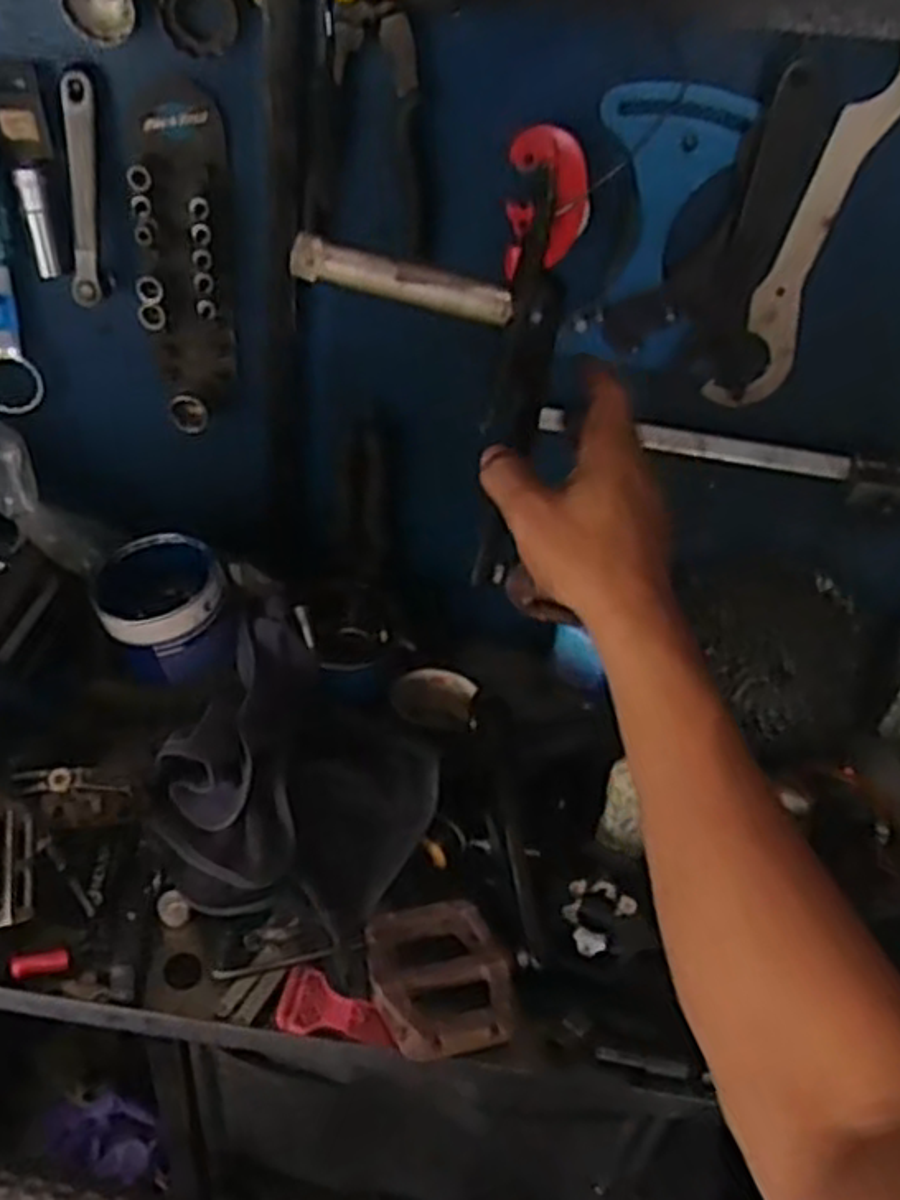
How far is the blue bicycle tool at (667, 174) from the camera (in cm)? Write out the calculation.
Edges: (684, 82), (625, 364)
True size across the view ≈ 20.5 cm
Size in the image = sqrt((684 - 625)^2 + (364 - 82)^2) = 288 px
Focal length ≈ 1010 px
Distance = focal length * true size / size in the image = 1010 * 20.5 / 288 = 71.9 cm
